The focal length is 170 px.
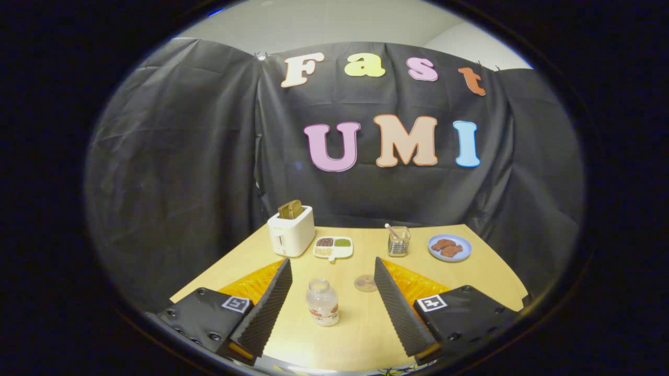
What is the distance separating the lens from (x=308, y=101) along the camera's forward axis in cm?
83.6

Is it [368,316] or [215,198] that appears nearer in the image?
[368,316]

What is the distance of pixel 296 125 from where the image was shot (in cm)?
87.6

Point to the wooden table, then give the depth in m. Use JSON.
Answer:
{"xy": [471, 277], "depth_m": 0.372}

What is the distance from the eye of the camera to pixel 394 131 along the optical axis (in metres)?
0.809

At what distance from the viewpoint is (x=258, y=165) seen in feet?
2.916

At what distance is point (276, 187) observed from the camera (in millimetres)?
929

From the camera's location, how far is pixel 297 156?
90.4cm

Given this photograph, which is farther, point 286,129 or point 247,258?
point 286,129

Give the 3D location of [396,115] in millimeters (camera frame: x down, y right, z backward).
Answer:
(-487, 304, -788)

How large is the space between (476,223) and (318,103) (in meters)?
1.266

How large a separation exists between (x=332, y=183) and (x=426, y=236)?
58.2 cm

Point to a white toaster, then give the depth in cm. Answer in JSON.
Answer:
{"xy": [290, 230], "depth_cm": 53.2}

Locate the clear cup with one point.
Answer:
(398, 241)

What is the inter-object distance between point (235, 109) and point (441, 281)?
1254mm

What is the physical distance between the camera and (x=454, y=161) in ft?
2.595

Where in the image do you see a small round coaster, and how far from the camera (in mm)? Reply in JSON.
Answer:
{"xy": [365, 283], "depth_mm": 440}

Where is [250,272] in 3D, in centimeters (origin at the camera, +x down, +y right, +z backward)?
(29.9, -29.7, -46.3)

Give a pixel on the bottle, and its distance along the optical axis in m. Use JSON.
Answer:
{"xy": [322, 301], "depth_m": 0.241}

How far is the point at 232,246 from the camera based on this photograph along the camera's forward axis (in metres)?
0.726

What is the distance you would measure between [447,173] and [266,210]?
1076mm

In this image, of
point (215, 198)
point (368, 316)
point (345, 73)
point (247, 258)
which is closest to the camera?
point (368, 316)
